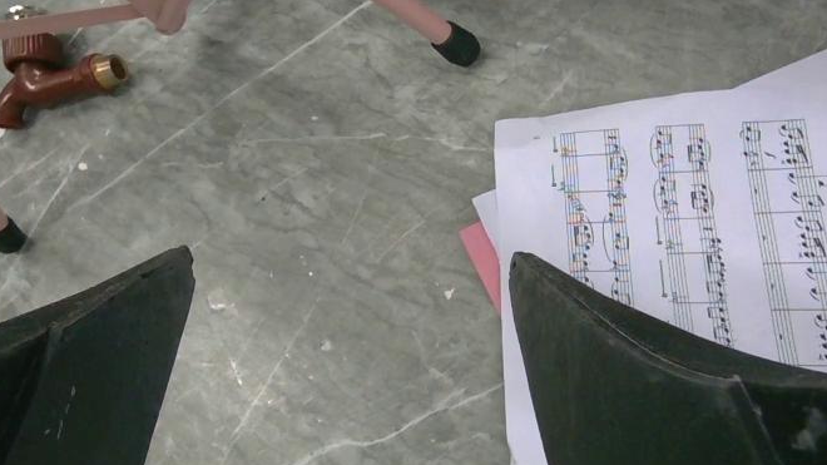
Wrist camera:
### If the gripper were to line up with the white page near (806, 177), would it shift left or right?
For the white page near (806, 177), it's right.

